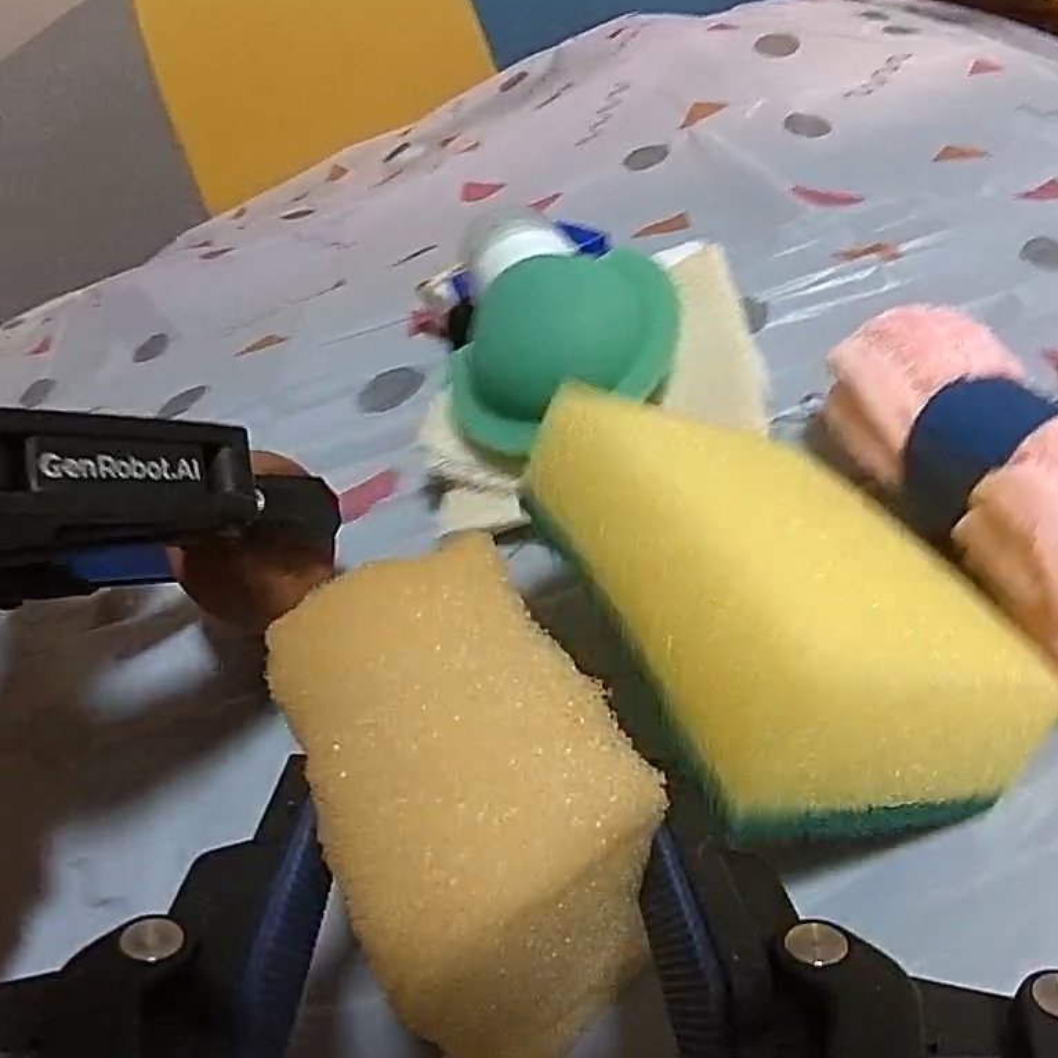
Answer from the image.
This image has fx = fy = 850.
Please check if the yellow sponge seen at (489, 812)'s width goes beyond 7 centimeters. nope
